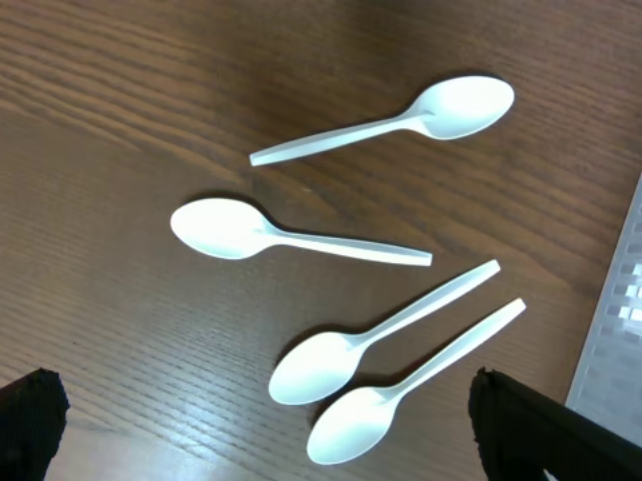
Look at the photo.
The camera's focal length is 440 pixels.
### Is the target, the white spoon at column 353, row 425, left or right of where the fingers are?
Options: right | left
right

### How far ahead of the fingertips, along the approach axis, is the white spoon at column 353, row 425?
Options: 0.078 m | 0.126 m
0.126 m

### Gripper-frame vertical error to the white spoon at column 353, row 425?
Options: 0.156 m up | 0.156 m down
0.156 m down

